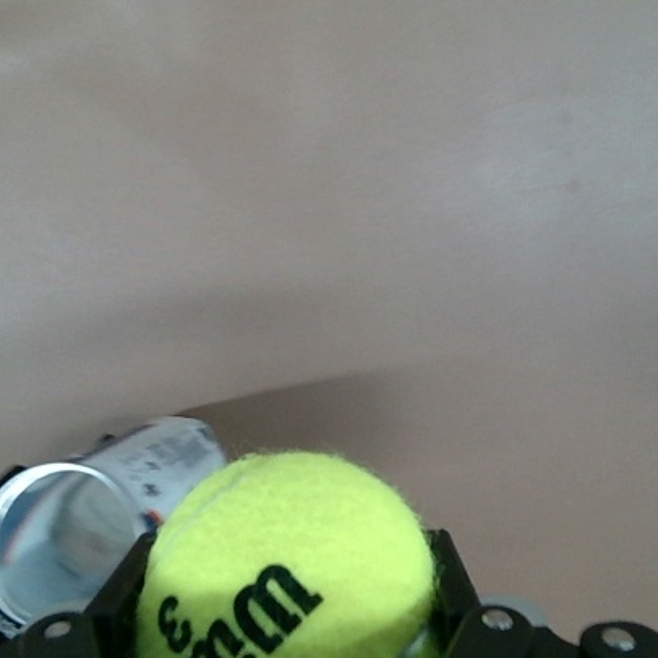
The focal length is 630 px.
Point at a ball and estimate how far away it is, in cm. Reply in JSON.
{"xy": [287, 600], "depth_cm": 11.0}
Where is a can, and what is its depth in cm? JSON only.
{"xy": [57, 538], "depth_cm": 32.7}
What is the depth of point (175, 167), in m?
0.461
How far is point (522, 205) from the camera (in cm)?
45.1
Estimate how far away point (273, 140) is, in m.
0.455
